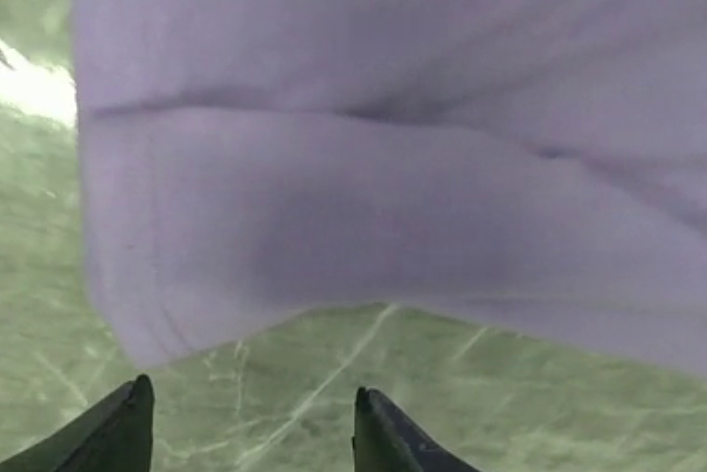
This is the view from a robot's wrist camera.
[request] How much reach is still needed along the approach axis to get level with the cloth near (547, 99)?
(A) 48 mm
(B) 97 mm
[reply] B
[request] Is the gripper currently to the right of the cloth, so that it must move left?
(A) Yes
(B) No
[reply] B
